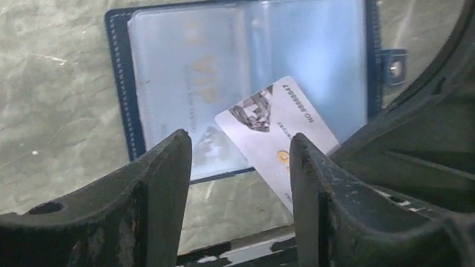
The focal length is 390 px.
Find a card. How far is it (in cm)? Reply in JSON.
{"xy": [277, 114], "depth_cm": 23.1}
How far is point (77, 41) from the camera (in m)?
0.20
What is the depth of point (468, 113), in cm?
15.3
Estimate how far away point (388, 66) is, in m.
0.24
